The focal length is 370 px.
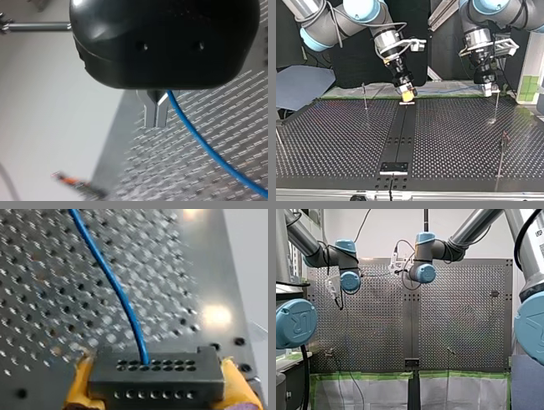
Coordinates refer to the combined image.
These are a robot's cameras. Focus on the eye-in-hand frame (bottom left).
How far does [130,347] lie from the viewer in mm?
404

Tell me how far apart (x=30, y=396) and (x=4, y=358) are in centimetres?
4.8

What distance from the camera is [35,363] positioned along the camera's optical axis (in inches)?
15.54

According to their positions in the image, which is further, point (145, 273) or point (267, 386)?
point (267, 386)

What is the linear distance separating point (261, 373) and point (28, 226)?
0.307 metres

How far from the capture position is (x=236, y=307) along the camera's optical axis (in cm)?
41.5

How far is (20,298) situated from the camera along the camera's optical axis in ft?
1.302

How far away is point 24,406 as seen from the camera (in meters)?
0.393

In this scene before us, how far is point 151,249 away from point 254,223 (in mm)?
125

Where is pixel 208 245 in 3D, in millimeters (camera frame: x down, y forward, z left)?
(-70, 413, -82)

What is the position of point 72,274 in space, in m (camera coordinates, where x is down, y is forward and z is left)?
(-0.037, 0.399, 0.064)

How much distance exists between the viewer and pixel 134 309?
404 mm

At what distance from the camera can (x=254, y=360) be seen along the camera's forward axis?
41.3 cm

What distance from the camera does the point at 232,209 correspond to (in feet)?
1.391

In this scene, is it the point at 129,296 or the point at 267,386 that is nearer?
the point at 129,296

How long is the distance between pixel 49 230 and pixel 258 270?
23.7 centimetres
